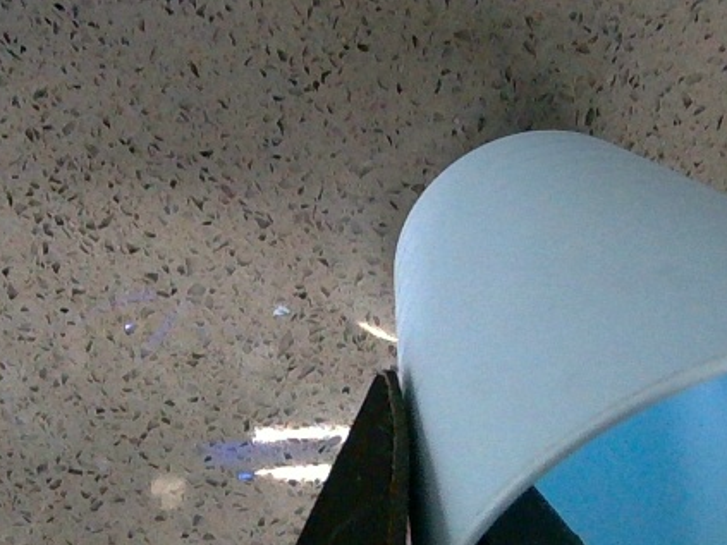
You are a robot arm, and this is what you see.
Say the depth of the point at column 724, row 43. Round it. -> 0.16 m
Say the depth of the point at column 373, row 267. Round it. -> 0.16 m
Say the depth of the point at column 28, row 471. Round it. -> 0.16 m
Say the depth of the point at column 140, row 145. Round it. -> 0.15 m
Say the depth of the point at column 511, row 114. Round it. -> 0.16 m
Say the depth of the point at column 648, row 513. Round it. -> 0.13 m
Distance of the point at column 7, row 514 from the lens? Round it. -> 0.17 m
What's the as-the-crow-flies distance from the point at column 511, row 114 to the point at column 140, row 145? Round it. -> 0.08 m
